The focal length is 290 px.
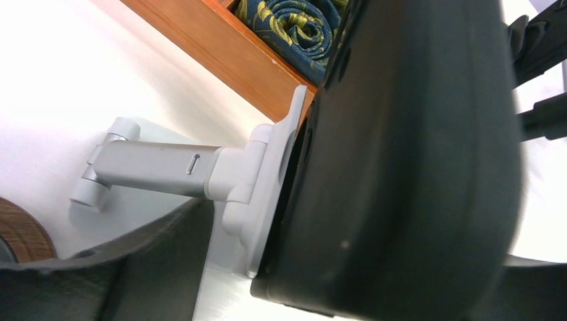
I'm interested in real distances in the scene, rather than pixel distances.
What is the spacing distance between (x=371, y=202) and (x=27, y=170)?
0.540 feet

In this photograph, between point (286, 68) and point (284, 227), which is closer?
point (284, 227)

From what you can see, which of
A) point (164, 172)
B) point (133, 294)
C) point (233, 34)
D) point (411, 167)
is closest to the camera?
point (411, 167)

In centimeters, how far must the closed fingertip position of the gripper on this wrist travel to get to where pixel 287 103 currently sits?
7.0

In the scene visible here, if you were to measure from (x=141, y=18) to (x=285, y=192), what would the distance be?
0.168 meters

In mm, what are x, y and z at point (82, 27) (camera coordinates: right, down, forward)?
(-119, -77, 166)

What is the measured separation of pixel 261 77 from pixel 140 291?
139 millimetres

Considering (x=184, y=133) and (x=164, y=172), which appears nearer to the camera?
(x=164, y=172)

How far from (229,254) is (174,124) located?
3.37 inches

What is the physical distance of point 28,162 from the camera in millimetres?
137

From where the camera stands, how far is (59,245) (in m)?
0.135

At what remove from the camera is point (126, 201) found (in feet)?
0.499

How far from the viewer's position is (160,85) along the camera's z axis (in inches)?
7.04

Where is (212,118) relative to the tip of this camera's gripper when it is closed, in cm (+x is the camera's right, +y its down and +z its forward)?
(-4.7, -4.7, 4.1)

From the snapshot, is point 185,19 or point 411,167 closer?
point 411,167

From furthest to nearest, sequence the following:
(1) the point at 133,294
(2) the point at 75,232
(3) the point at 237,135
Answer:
1. (3) the point at 237,135
2. (2) the point at 75,232
3. (1) the point at 133,294

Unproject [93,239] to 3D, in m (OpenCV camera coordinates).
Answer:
(-0.096, 0.039, 0.141)

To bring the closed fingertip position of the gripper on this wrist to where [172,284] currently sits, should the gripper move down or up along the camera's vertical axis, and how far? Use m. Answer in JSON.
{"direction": "down", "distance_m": 0.022}

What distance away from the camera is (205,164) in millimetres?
109

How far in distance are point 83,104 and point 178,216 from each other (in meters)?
0.099

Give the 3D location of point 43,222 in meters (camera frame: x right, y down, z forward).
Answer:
(-0.114, 0.028, 0.134)

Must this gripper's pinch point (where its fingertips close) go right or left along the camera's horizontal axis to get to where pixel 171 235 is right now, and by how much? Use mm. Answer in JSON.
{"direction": "left", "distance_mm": 36}

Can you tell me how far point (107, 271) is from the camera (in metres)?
0.061

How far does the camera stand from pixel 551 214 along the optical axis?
39.5cm

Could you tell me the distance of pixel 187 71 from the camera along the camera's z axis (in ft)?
0.623

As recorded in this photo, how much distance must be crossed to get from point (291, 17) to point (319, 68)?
0.184 ft

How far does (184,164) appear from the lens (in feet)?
0.371
